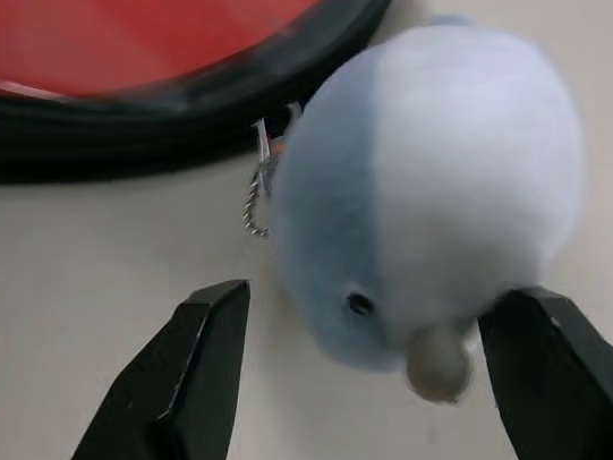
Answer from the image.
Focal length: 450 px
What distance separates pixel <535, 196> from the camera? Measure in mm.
81 millimeters.

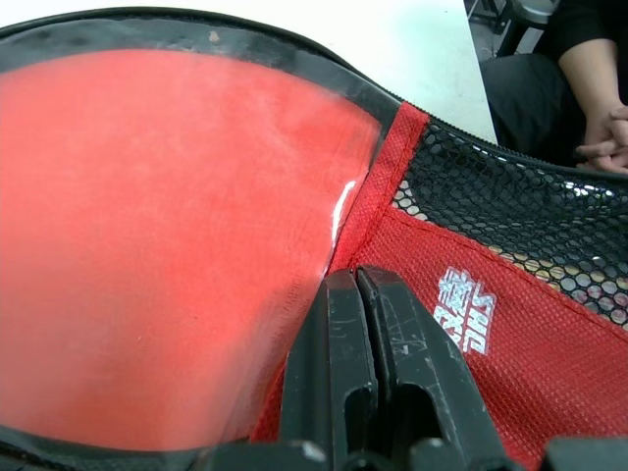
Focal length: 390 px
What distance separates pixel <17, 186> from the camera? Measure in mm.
106 millimeters.

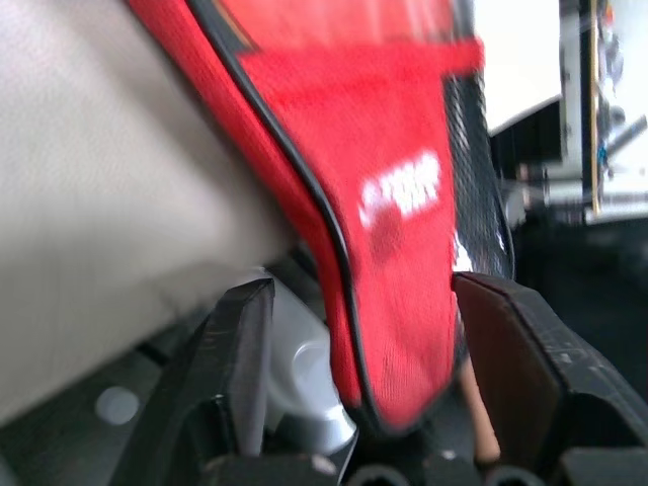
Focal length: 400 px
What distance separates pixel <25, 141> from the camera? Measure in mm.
79 millimeters.

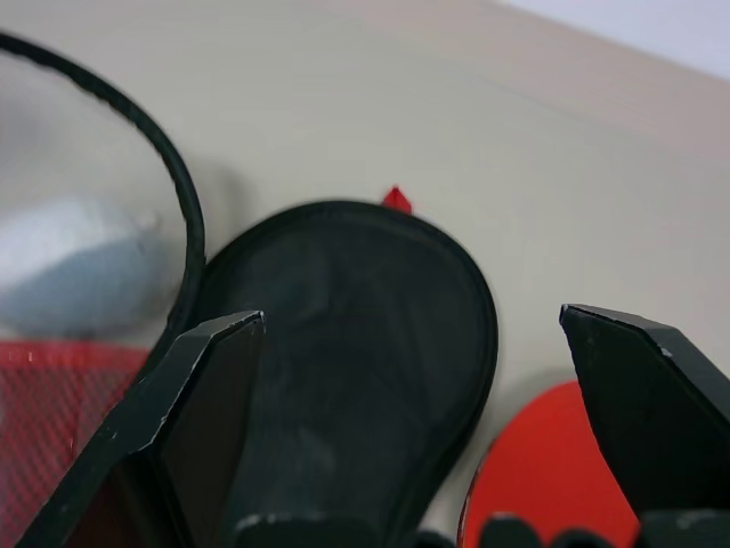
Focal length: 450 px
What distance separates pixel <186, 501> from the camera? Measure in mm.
62 millimeters.

